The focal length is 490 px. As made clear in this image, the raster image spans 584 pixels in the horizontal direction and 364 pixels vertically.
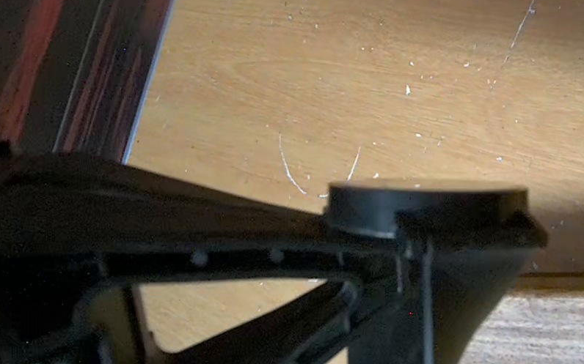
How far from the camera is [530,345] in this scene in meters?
0.226

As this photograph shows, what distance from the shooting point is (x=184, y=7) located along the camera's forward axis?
62.8 centimetres

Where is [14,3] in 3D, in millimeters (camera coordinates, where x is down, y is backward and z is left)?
(-184, -619, 285)

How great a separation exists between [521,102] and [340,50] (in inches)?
7.16

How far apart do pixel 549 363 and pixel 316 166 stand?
26.5cm

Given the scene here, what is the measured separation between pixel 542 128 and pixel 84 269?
0.303m

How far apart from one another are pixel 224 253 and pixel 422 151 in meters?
0.303

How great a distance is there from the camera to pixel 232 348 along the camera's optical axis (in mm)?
110

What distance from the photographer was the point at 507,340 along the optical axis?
23.3cm

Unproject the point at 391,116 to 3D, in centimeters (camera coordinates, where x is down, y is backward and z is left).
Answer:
(-5.1, -39.7, -8.3)

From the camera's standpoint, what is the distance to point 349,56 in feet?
1.436

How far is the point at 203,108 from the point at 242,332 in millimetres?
476

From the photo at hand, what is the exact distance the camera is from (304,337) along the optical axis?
107mm

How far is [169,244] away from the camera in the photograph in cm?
8.4

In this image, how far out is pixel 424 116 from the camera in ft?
1.229

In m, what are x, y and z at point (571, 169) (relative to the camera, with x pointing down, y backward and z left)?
(-0.006, -0.289, -0.182)

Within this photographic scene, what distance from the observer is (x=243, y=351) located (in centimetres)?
10.9
